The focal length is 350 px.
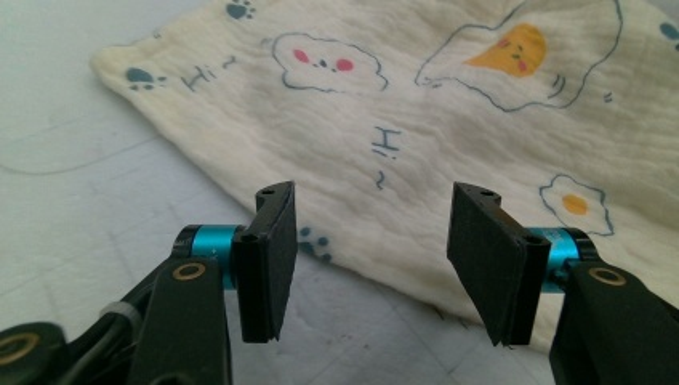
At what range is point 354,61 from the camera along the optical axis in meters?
0.176

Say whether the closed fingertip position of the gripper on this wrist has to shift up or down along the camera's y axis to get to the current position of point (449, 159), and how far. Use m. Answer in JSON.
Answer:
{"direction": "up", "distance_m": 0.021}

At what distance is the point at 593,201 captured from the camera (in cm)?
14.3

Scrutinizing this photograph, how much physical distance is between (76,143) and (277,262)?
4.15 inches

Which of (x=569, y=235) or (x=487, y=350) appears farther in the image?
(x=487, y=350)

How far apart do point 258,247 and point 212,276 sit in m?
0.010

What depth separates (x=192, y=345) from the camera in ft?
0.169

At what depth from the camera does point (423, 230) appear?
12.7 centimetres

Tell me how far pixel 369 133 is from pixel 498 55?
92 millimetres

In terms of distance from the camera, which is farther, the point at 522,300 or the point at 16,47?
the point at 16,47

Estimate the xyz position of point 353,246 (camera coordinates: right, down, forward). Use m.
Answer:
(0.005, 0.019, 0.120)

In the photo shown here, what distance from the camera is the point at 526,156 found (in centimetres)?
15.1

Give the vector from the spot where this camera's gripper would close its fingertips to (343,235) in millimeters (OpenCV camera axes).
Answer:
(-8, 7, 9)

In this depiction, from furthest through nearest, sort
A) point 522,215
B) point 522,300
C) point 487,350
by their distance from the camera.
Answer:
point 522,215 > point 487,350 > point 522,300

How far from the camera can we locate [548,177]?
0.485ft

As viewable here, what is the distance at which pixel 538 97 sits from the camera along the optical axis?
0.169 m

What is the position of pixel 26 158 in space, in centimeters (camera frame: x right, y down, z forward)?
(-11.3, -1.2, 12.5)

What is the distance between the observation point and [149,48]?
0.537 feet

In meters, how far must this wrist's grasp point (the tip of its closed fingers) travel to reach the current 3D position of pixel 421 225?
0.026

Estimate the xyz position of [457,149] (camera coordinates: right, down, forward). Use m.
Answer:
(0.051, -0.018, 0.150)

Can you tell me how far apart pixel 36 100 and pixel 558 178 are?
8.61 inches

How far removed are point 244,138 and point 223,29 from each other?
0.247 ft

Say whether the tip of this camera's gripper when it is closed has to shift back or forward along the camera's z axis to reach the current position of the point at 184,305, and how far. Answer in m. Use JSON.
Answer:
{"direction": "back", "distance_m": 0.055}

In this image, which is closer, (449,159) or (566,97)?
(449,159)

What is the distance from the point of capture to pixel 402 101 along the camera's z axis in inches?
6.42

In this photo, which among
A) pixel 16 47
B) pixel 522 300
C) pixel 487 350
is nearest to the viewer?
pixel 522 300

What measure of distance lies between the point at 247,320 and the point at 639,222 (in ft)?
0.515
